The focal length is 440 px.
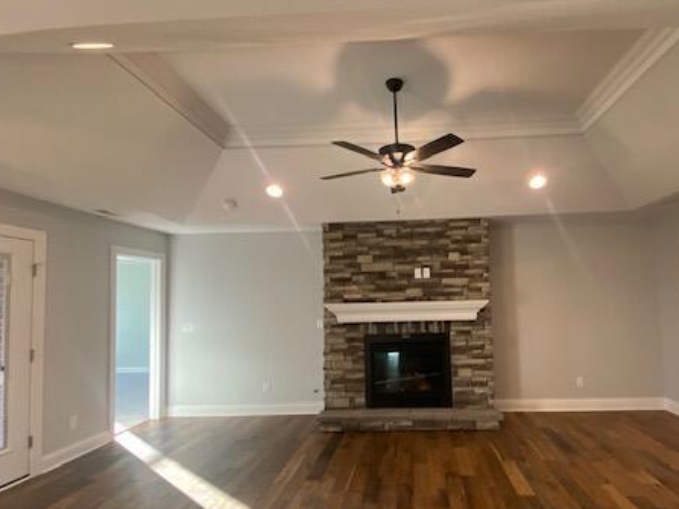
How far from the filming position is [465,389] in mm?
5051

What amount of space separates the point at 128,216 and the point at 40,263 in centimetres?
100

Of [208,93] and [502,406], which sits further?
[502,406]

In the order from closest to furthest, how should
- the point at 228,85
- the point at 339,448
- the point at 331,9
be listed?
1. the point at 331,9
2. the point at 228,85
3. the point at 339,448

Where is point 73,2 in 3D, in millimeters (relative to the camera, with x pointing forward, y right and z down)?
(1676, -874, -840)

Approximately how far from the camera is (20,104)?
303 cm

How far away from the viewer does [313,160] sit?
4622 millimetres

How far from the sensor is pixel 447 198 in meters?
4.92

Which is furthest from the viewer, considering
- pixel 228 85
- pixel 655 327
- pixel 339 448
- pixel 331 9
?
pixel 655 327

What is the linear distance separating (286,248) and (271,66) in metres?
3.07

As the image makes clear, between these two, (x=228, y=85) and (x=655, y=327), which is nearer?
(x=228, y=85)

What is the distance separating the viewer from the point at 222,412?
591 centimetres

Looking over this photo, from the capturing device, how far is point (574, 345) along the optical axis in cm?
529

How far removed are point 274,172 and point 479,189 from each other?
7.23ft

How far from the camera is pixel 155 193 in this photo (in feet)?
15.4

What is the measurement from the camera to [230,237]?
6.20 metres

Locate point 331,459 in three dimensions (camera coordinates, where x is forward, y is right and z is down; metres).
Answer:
(4.05, -0.05, 1.91)

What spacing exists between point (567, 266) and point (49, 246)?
5.67 meters

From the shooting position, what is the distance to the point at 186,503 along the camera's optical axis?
10.9 feet

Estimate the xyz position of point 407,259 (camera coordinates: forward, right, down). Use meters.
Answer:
(5.39, 0.87, 0.06)

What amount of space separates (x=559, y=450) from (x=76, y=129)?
15.6ft

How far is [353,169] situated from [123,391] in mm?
5891

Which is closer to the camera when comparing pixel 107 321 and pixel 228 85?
pixel 228 85
